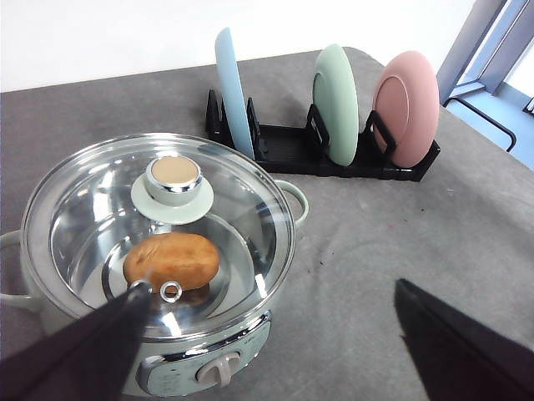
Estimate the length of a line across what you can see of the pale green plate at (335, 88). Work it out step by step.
Physical size: about 19.7 cm
Opposite edges: (327, 46), (344, 166)
Size in pixels = sqrt((344 - 327)^2 + (166 - 46)^2) = 121 px
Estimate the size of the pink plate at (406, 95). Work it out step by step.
Physical size: about 17.8 cm
Opposite edges: (392, 59), (426, 153)
Size in pixels = sqrt((426 - 392)^2 + (153 - 59)^2) = 100 px
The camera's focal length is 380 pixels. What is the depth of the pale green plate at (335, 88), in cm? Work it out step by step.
Distance from the camera = focal length * physical size / size in pixels = 380 * 19.7 / 121 = 61.9 cm
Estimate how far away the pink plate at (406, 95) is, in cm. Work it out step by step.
Distance from the camera = focal length * physical size / size in pixels = 380 * 17.8 / 100 = 67.6 cm
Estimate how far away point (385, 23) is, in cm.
119.9
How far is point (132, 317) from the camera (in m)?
0.109
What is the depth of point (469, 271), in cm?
60.0
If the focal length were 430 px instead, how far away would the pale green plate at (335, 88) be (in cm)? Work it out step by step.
Distance from the camera = focal length * physical size / size in pixels = 430 * 19.7 / 121 = 70.0 cm
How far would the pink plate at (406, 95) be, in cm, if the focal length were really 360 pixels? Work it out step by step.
Distance from the camera = focal length * physical size / size in pixels = 360 * 17.8 / 100 = 64.1 cm
